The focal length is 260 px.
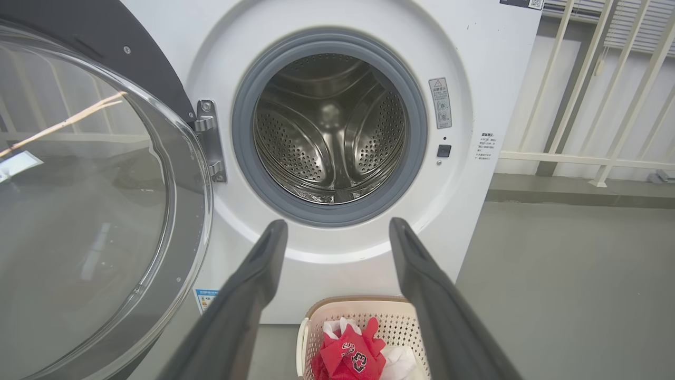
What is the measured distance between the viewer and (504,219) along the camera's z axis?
1131 millimetres

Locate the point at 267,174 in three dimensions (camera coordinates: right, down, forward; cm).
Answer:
(-13.2, -1.7, 48.3)

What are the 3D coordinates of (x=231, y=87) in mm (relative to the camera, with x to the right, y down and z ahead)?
(-162, -146, 391)

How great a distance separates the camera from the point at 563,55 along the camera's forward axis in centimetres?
122.6

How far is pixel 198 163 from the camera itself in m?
0.292

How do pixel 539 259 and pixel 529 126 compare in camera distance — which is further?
pixel 529 126

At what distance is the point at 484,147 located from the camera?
429 millimetres

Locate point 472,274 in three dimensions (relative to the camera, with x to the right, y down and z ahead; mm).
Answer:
(426, 287, 808)

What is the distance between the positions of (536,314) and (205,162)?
0.869 m

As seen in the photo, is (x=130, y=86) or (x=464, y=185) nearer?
(x=130, y=86)

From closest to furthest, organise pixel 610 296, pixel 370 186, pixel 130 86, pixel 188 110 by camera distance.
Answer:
pixel 130 86
pixel 188 110
pixel 370 186
pixel 610 296

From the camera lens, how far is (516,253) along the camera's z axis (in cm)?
91.3

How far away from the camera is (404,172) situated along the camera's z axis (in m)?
0.459

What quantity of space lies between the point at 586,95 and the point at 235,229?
68.96 inches

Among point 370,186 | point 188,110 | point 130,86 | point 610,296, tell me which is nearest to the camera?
point 130,86

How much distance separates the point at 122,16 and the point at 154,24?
0.113 m

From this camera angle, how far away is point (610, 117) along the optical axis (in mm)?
1286

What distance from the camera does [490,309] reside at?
2.237 ft

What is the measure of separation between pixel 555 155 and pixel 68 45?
6.044 ft

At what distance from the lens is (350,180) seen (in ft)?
1.634

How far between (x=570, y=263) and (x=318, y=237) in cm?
94.3

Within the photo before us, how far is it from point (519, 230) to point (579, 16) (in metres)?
0.998

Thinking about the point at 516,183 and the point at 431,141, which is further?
the point at 516,183
